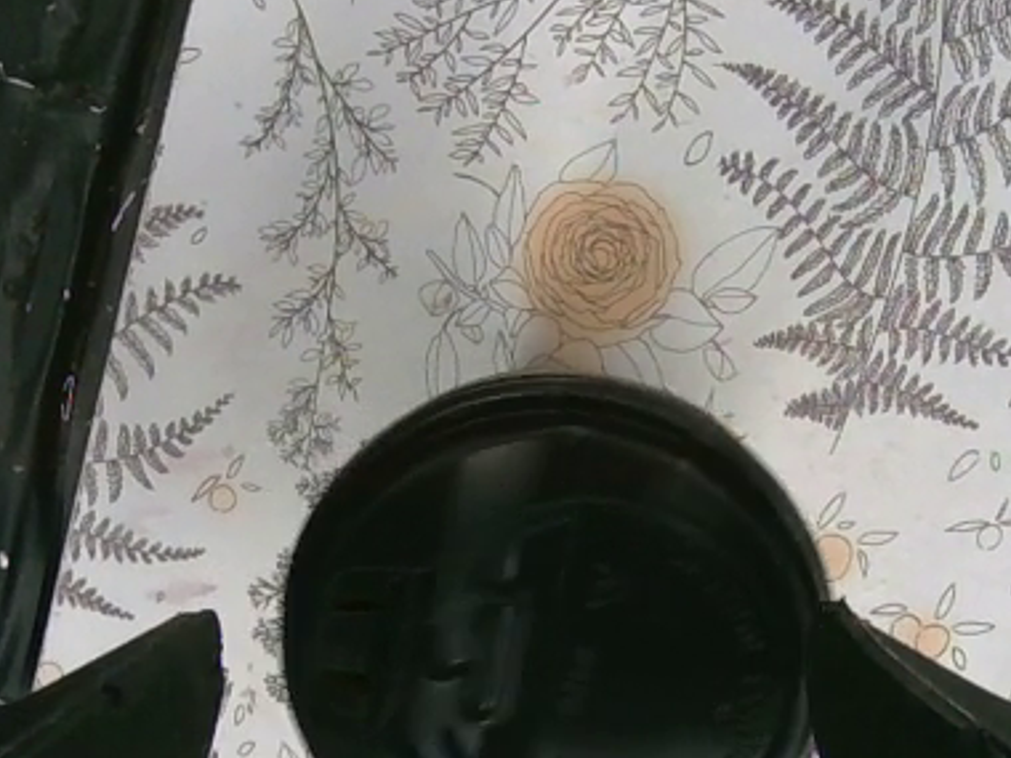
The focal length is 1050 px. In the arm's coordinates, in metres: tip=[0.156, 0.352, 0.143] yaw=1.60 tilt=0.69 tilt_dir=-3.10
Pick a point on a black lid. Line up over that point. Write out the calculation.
Black lid: at (554, 594)
Spot straight below the gripper: (512, 633)
Error right in the picture ≈ 0.006 m
Error up in the picture ≈ 0.005 m
Picture right, in the arm's axes = (cos(yaw), sin(yaw)) = (cos(1.60), sin(1.60)) = (-0.029, 1.000)
Picture up, in the arm's axes = (-sin(yaw), cos(yaw)) = (-1.000, -0.029)
Move = error right × picture right + error up × picture up = 0.006 × (-0.029, 1.000) + 0.005 × (-1.000, -0.029) = (-0.005, 0.006) m
Goal = tip + move = (0.156, 0.352) + (-0.005, 0.006) = (0.151, 0.358) m
Distance to move = √((-0.005)² + 0.006²) = 0.008 m
Already lined up (within 0.02 m)? 0.008 < 0.02, so yes
